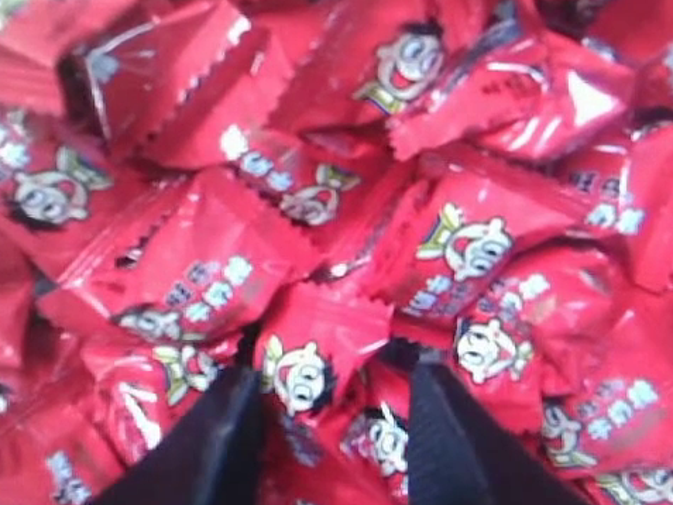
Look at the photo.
* **distance from camera to pixel (376, 47):** 3.8 in
* **camera-to-pixel (281, 491) distance:** 5.1 in
* **estimated depth of pixel (268, 26):** 4.2 in
* **distance camera to pixel (394, 81):** 4.0 in
